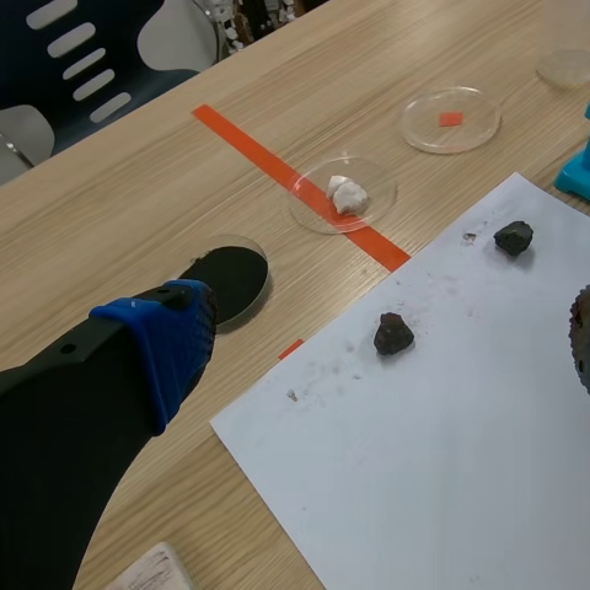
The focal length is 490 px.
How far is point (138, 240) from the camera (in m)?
0.422
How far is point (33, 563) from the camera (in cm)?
6.9
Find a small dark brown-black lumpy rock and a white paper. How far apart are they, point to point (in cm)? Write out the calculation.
Small dark brown-black lumpy rock: at (393, 337), depth: about 31.0 cm
White paper: at (454, 464), depth: about 27.4 cm
Difference in the image plane: about 7.6 cm
Depth difference = 31.0 - 27.4 = 3.6 cm
Total distance = sqrt(difference in the image plane^2 + depth difference^2) = sqrt(7.6^2 + 3.6^2) = 8.4 cm
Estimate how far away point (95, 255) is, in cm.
42.1
